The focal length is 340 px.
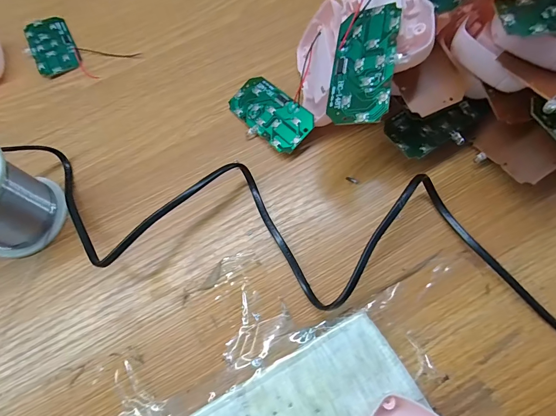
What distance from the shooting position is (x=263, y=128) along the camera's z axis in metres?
0.262

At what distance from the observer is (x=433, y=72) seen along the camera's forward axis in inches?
8.53

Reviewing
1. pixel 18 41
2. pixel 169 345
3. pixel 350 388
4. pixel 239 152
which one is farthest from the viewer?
pixel 18 41

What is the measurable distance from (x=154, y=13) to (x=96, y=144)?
156mm

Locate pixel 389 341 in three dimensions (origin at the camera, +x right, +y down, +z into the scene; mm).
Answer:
(68, 81, 205)

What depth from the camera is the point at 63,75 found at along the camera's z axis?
30.2 cm

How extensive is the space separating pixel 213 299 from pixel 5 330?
0.461ft

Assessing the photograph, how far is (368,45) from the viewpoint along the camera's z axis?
0.660 feet

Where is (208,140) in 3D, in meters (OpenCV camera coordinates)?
(-0.056, -0.054, 0.270)

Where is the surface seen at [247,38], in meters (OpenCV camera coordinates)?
(-0.027, -0.154, 0.305)

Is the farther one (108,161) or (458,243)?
(108,161)

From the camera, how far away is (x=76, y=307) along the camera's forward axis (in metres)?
0.225

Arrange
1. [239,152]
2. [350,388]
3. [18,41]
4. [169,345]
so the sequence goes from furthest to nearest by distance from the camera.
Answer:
1. [18,41]
2. [239,152]
3. [169,345]
4. [350,388]

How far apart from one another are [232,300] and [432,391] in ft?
0.424

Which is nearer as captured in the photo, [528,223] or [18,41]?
[528,223]

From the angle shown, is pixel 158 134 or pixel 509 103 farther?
pixel 158 134

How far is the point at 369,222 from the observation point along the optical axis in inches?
9.27

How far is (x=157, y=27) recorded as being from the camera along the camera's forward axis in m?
0.325

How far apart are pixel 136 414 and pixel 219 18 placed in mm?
328

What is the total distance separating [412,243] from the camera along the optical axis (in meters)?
0.230

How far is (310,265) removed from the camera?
0.743 feet

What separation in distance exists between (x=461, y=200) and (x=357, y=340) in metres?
0.122

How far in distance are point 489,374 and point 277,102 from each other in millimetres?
229
